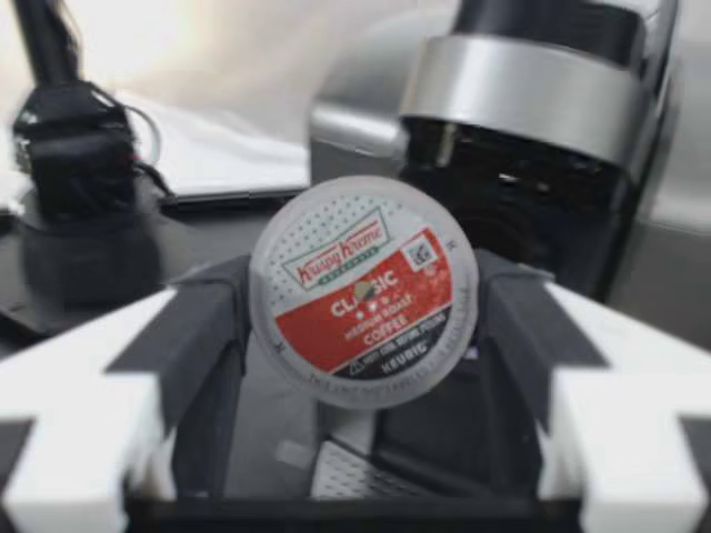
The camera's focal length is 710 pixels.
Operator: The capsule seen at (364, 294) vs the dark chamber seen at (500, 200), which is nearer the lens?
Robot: the capsule
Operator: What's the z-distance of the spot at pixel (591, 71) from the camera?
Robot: It's 254 millimetres away.
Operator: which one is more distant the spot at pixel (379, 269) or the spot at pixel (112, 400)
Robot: The spot at pixel (379, 269), by depth.
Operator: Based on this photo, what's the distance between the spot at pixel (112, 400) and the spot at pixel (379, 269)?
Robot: They're about 61 millimetres apart.
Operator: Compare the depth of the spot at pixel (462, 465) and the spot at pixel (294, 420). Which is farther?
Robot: The spot at pixel (294, 420) is farther.
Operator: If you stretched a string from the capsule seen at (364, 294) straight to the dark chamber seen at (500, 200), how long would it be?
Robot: My estimate is 203 millimetres.
